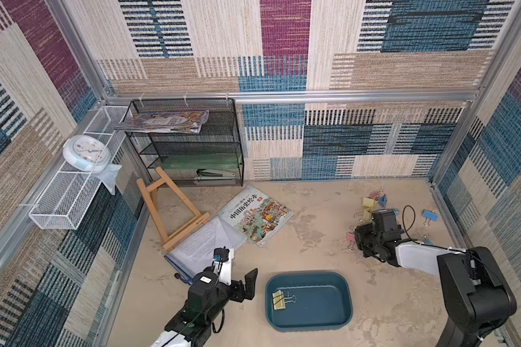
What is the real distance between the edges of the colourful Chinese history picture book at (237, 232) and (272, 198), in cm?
19.2
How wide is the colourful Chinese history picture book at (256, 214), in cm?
22.1
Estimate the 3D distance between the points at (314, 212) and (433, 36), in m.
0.651
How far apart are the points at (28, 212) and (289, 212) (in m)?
0.744
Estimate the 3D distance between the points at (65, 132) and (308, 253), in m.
0.789
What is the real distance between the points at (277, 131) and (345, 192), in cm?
36.0
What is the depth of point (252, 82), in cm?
93.3
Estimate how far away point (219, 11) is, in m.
0.771
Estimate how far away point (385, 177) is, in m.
1.265
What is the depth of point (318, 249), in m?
1.028
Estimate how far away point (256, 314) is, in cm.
88.7
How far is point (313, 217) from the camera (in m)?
1.113
